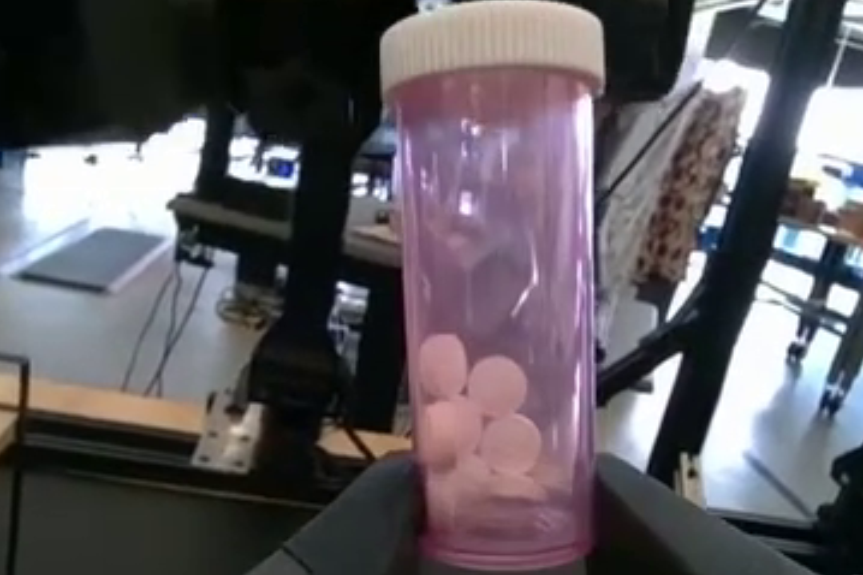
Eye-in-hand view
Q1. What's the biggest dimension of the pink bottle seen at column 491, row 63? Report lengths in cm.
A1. It's 6.7cm long.

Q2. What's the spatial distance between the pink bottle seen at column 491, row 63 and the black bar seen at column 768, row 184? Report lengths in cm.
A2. I get 64.7cm.

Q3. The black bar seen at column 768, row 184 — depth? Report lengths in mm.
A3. It's about 658mm away.

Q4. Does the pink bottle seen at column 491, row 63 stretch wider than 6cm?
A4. no

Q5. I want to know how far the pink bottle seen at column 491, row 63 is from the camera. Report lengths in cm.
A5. It's roughly 8.9cm from the lens.

